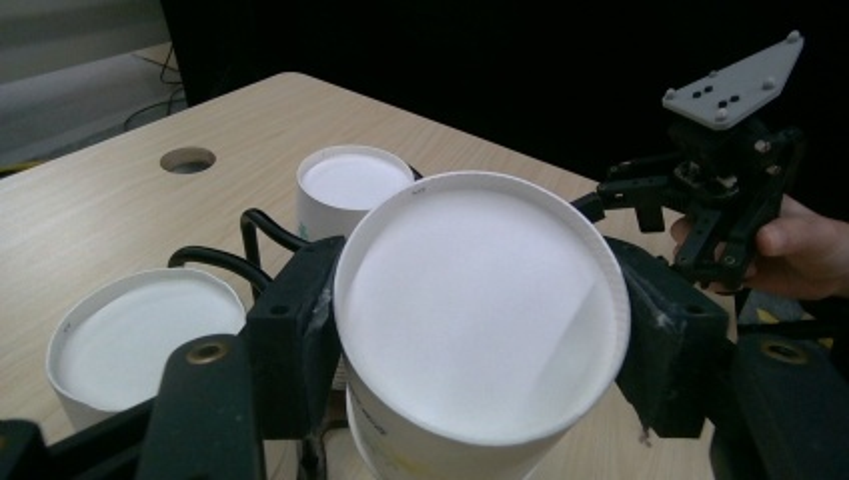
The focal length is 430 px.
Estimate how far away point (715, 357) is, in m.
0.07
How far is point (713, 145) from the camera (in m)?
0.25
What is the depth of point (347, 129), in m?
0.52
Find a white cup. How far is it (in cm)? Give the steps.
Location: (475, 323)
Endpoints: (339, 325), (629, 325)
Size in pixels = 629 - 339 = 290 px
Physical size ≈ 5.2 cm
Depth = focal length * physical size / size in pixels = 430 * 5.2 / 290 = 7.7 cm
